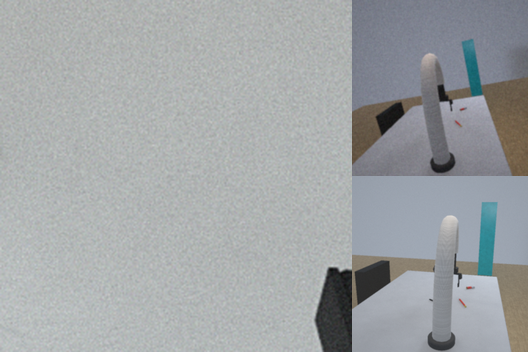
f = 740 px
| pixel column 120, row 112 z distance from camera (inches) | 7.7 |
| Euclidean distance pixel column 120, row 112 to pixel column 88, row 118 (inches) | 0.3 |
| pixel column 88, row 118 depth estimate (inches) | 7.7 |
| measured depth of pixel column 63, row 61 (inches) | 7.3 |
